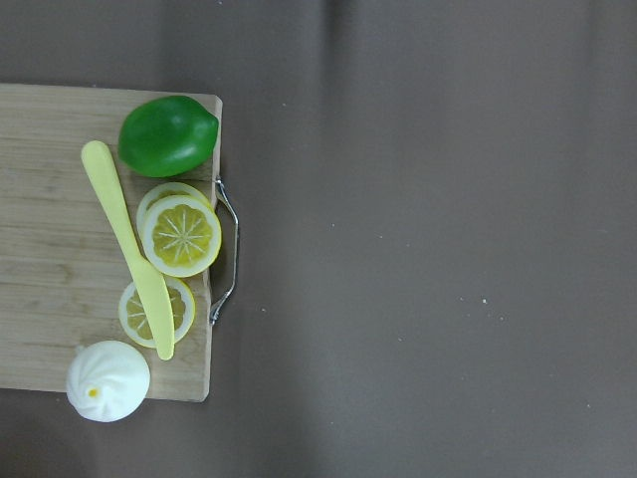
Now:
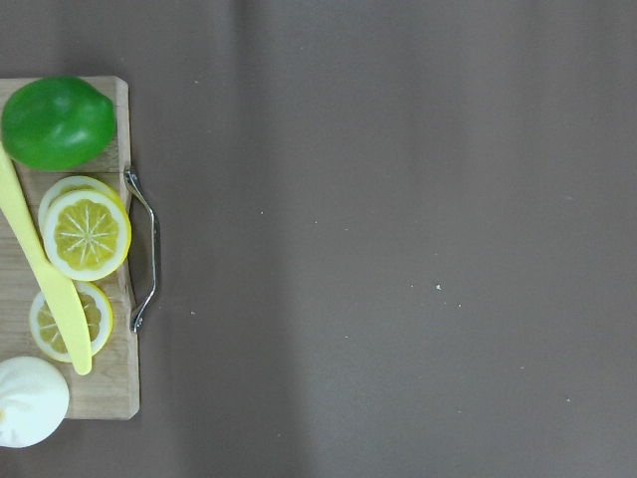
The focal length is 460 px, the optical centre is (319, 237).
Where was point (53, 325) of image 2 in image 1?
[141, 313]
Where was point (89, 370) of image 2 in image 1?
[170, 356]
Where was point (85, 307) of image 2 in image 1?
[172, 299]
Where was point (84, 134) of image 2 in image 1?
[192, 149]
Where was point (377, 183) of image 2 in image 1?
[438, 207]
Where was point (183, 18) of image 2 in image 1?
[276, 46]
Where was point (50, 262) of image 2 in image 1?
[145, 258]
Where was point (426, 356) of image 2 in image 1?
[468, 361]
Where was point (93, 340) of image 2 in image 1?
[176, 329]
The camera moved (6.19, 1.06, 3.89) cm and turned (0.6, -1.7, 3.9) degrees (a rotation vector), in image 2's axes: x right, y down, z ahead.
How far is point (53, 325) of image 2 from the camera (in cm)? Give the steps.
Same point in image 1: (141, 313)
Lens distortion: small
Without the rotation = (141, 313) rotated by (-0.6, 1.7, -3.9) degrees = (162, 328)
Disparity in x = 162 - 53 = 109 px
Pixels from centre = 162 - 319 = -157 px
Depth = (focal length × move right - pixels from centre × move ahead) / disparity = (460 × 6.19 - (-157) × 3.89) / 109 = (2847.4 - (-610.73)) / 109 = 3458.13 / 109 = 31.7 cm
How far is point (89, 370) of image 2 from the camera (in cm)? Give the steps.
Same point in image 1: (170, 356)
Lens distortion: small
Without the rotation = (170, 356) rotated by (-0.6, 1.7, -3.9) degrees = (193, 369)
Disparity in x = 193 - 89 = 104 px
Pixels from centre = 193 - 319 = -126 px
Depth = (focal length × move right - pixels from centre × move ahead) / disparity = (460 × 6.19 - (-126) × 3.89) / 104 = (2847.4 - (-490.14)) / 104 = 3337.54 / 104 = 32.1 cm
